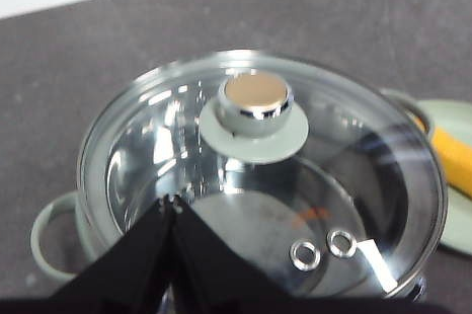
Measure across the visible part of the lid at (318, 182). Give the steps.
Real size ≈ 24.2 cm
Edge pixels: (91, 128), (443, 213)
Size in pixels = √((443 - 91)² + (213 - 128)²) = 362 px
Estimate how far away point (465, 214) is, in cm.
43.0
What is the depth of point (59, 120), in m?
0.567
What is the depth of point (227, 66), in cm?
40.1
